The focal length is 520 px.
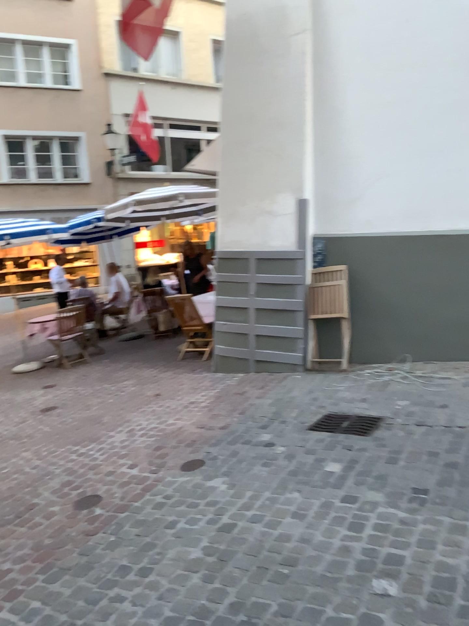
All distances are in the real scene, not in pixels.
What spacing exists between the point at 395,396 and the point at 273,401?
103 centimetres

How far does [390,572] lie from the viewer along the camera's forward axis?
2.13 meters

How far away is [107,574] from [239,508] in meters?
0.75

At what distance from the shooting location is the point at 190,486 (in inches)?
126

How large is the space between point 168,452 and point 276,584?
5.73 feet

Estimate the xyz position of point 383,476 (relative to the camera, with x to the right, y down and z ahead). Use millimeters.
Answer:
(843, 958, 2928)

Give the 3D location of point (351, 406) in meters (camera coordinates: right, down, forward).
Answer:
(0.95, 0.80, 4.18)

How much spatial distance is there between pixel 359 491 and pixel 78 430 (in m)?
2.73

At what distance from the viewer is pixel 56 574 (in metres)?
2.50

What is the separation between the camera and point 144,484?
3.33 metres

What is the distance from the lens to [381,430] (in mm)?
3594

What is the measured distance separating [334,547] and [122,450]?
6.85ft

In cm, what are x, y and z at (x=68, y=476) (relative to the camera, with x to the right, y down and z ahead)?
(-115, 119, 364)

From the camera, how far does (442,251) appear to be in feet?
15.6

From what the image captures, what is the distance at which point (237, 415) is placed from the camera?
171 inches

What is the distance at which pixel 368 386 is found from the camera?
4.58m

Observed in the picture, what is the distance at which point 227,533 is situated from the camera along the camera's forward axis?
2607 mm
